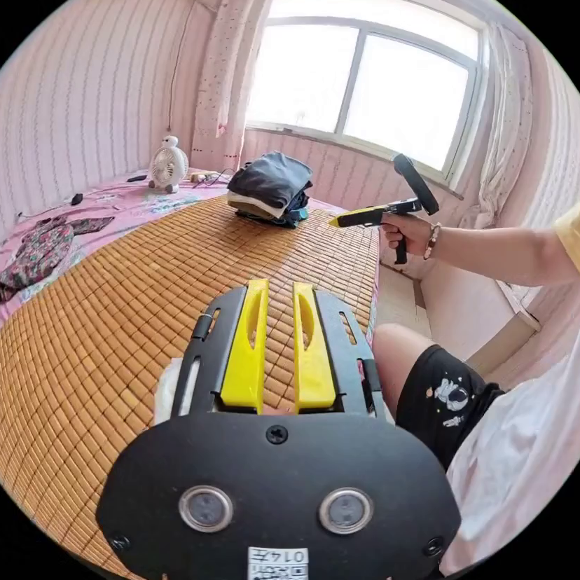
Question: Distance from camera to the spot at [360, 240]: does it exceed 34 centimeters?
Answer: yep

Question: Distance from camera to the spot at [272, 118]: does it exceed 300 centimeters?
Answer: nope

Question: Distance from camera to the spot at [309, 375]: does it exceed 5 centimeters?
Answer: yep

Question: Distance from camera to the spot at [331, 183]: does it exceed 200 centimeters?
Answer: nope

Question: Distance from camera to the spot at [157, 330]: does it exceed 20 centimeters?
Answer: yep

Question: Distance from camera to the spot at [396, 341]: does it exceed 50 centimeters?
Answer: nope

